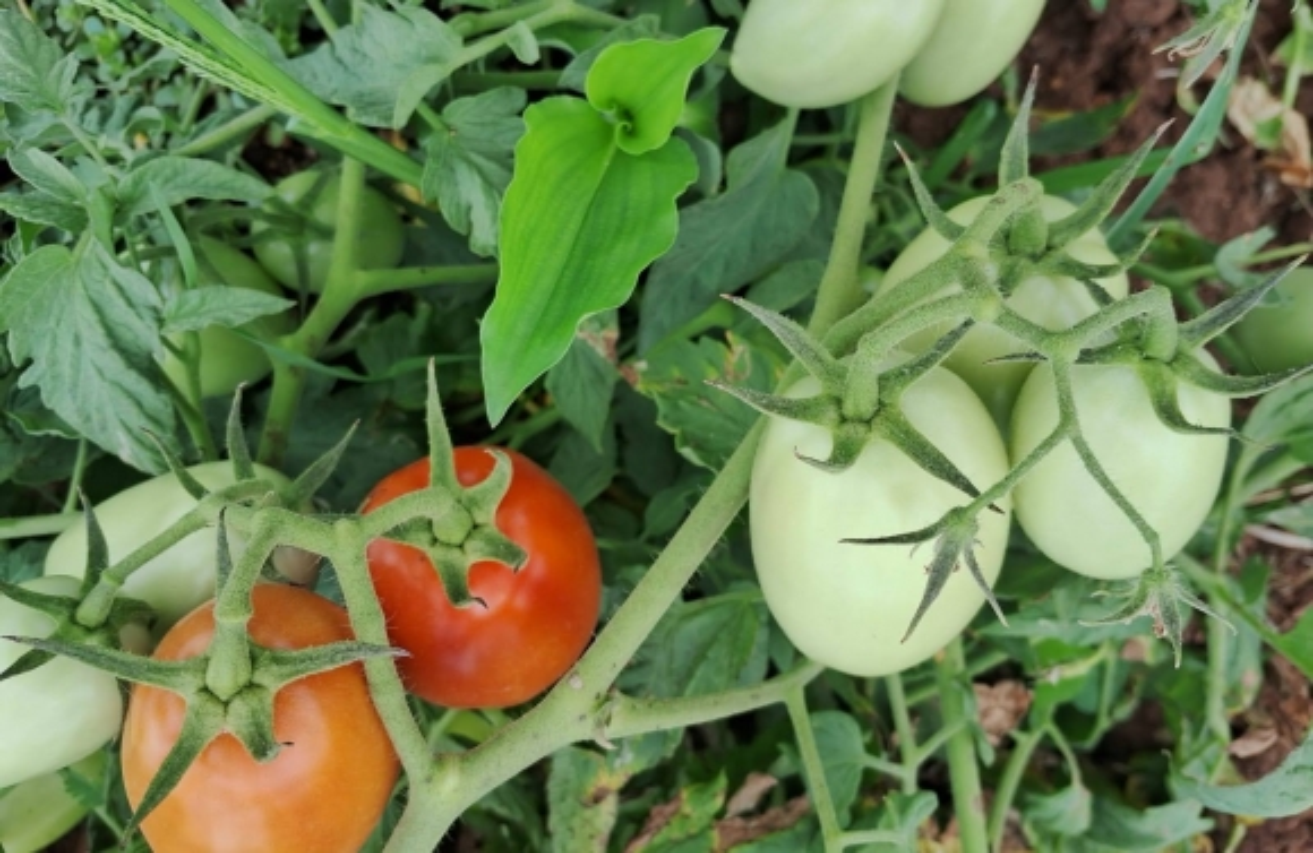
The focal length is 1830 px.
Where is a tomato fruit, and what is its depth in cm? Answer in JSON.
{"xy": [865, 505], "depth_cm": 35.5}
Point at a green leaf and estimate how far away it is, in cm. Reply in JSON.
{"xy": [571, 238], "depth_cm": 38.2}
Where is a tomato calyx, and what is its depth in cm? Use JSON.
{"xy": [945, 557], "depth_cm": 32.6}
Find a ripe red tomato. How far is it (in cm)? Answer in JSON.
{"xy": [512, 600], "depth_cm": 39.5}
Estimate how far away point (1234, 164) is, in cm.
53.8
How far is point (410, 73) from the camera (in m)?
0.401
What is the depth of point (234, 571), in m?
0.334
